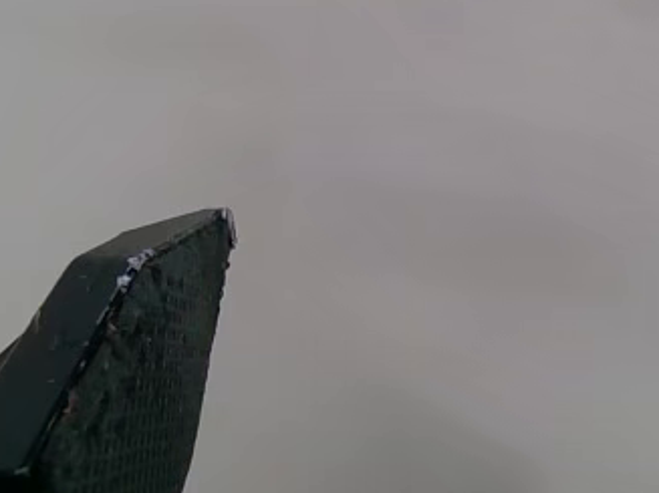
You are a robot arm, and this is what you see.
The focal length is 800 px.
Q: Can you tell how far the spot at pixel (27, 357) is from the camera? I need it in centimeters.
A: 6.8 cm.
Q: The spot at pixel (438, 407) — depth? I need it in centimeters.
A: Looks like 11.9 cm.
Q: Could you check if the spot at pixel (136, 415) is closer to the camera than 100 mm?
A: Yes.
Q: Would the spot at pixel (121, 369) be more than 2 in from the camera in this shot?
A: Yes.
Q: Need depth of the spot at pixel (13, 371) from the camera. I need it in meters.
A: Its depth is about 0.068 m.
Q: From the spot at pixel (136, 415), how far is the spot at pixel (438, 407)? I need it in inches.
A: Somewhere around 2.2 in.
